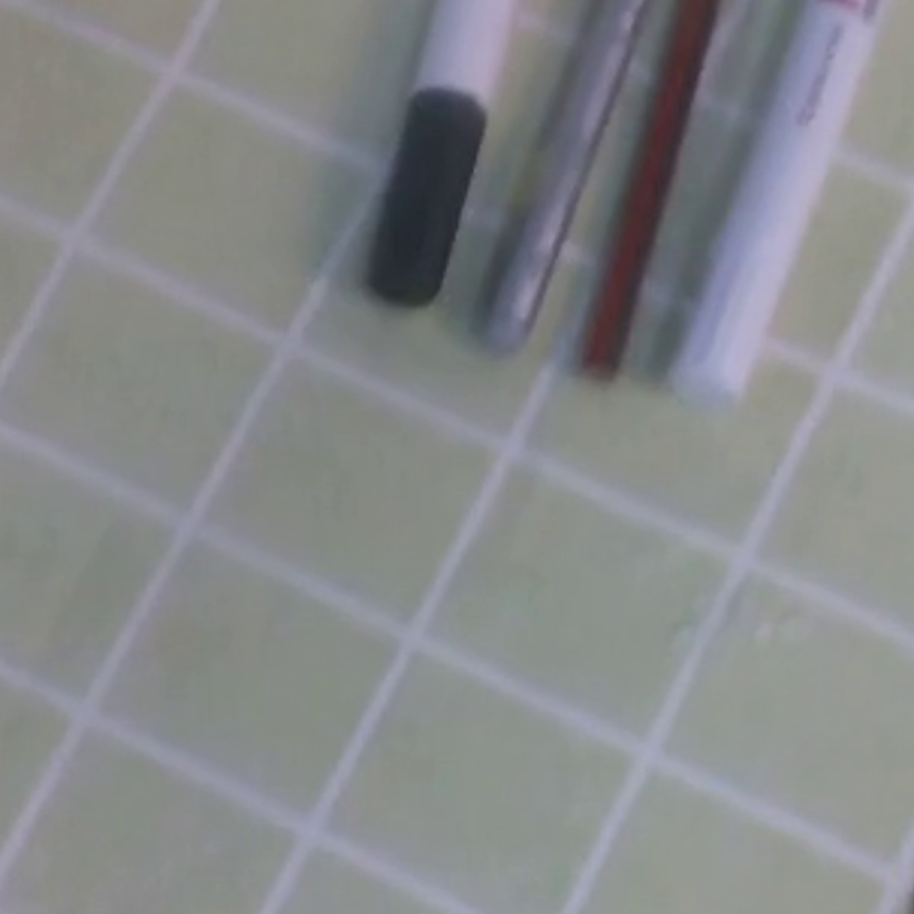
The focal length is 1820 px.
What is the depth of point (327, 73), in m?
0.37
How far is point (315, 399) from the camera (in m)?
0.35
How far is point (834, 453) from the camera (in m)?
0.34
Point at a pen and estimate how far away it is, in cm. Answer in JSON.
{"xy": [450, 107], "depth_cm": 34.8}
